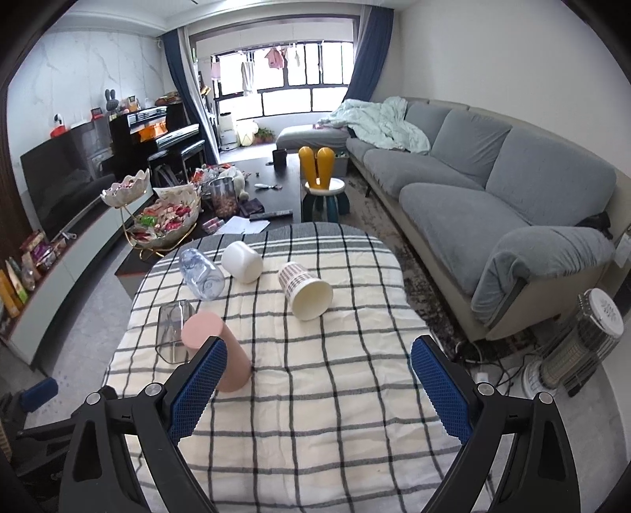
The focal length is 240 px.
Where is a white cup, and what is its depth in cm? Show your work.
Pixel: (241, 262)
Endpoints: (225, 248), (259, 276)
Span in the image = sqrt((259 - 225)^2 + (276 - 248)^2) = 44 px
Real span ≈ 8.6 cm
Depth = focal length * real span / span in the image = 240 * 8.6 / 44 = 46.9 cm
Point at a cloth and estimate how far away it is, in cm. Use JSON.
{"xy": [379, 125], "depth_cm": 192.1}
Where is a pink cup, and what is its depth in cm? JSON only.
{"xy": [204, 324], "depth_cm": 26.5}
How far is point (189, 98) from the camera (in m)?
2.324
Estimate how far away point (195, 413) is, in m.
0.072
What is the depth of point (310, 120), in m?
4.105
